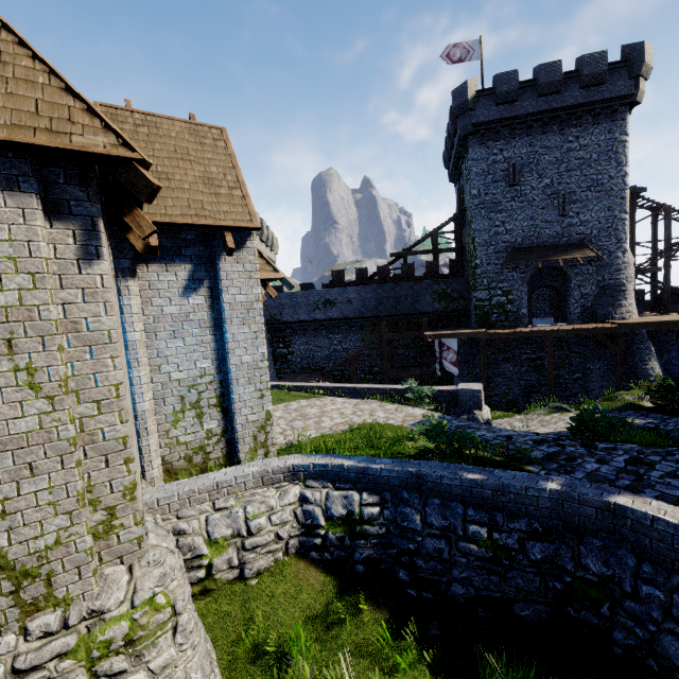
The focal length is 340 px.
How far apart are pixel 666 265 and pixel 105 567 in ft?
120

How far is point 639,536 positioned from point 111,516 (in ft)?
24.8

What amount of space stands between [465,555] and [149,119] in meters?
11.9

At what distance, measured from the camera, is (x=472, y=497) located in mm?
6195

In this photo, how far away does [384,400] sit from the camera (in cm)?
1520

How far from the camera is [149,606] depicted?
4730 mm

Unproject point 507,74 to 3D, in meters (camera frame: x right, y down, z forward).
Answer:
(11.12, -17.51, 22.45)

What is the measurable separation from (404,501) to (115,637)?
4.77 metres

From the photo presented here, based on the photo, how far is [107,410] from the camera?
4.62 m

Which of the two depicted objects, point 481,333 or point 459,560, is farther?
point 481,333

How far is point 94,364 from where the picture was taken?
178 inches

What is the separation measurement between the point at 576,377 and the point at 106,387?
1081 inches

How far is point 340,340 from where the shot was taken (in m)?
29.9

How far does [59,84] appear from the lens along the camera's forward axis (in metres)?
4.38

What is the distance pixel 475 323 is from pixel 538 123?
1412 centimetres

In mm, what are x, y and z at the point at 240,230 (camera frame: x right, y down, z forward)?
(-2392, -2623, 8188)

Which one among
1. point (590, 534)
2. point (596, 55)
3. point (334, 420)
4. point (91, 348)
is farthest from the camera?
point (596, 55)

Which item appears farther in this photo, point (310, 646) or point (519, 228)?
point (519, 228)

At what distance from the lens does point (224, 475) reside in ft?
22.8

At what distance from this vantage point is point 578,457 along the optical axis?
7.92 meters

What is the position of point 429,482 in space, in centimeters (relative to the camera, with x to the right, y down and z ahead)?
(171, 273, 649)

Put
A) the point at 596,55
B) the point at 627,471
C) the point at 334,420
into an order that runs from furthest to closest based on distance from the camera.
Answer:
the point at 596,55, the point at 334,420, the point at 627,471

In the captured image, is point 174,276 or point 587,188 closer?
point 174,276
